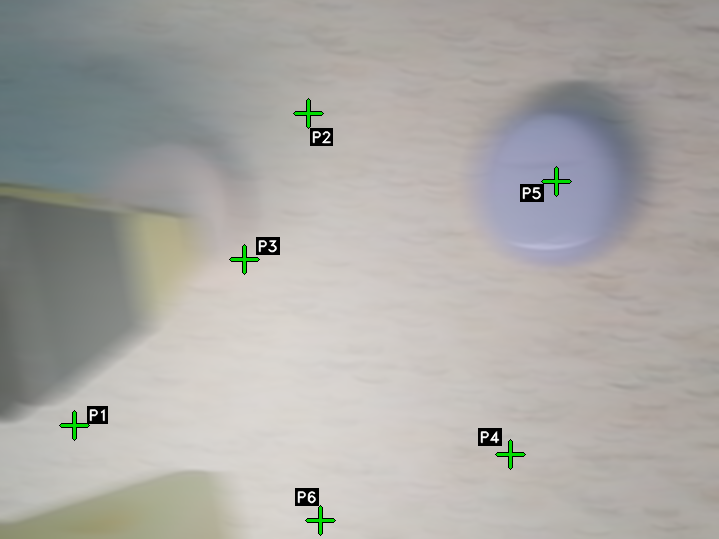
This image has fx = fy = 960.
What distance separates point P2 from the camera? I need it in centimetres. The z-distance from the camera to point P2 is 34.3 cm.
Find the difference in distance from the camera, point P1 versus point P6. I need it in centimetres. Behind point P6, at a greater camera distance, sits point P1, by 5.0 cm.
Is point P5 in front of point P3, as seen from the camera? Yes
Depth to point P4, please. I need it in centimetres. In camera coordinates, point P4 has a depth of 30.2 cm.
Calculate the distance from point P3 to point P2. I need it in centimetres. Between point P3 and point P2, the distance is 5.7 cm.
